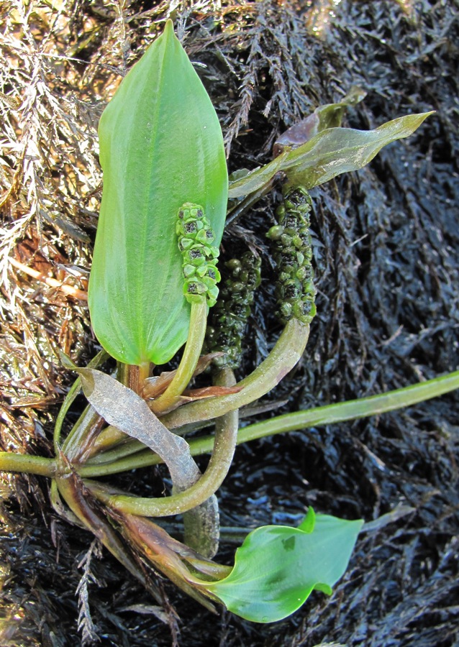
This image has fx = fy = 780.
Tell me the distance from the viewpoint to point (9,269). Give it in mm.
204 mm
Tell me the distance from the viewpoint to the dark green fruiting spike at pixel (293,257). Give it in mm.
193 mm
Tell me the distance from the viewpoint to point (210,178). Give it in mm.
176 mm
